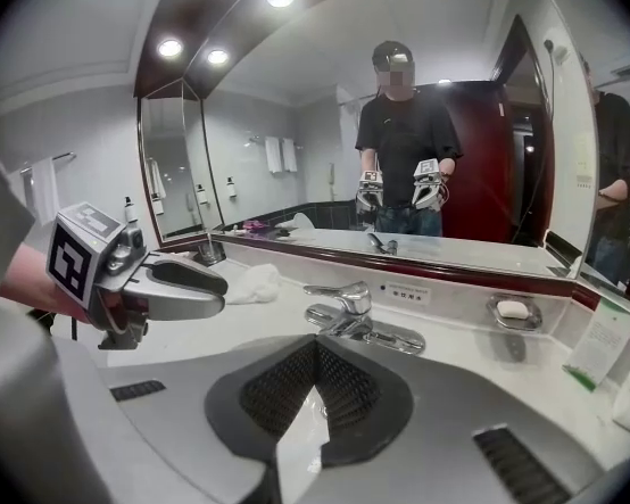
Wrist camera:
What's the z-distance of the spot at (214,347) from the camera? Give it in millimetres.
329mm
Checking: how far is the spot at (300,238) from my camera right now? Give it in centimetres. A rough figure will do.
103cm
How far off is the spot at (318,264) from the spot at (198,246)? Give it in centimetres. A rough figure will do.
81cm
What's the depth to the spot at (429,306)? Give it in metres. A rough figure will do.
0.32m
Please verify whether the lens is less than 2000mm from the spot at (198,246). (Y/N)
Y
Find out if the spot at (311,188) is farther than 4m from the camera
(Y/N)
N
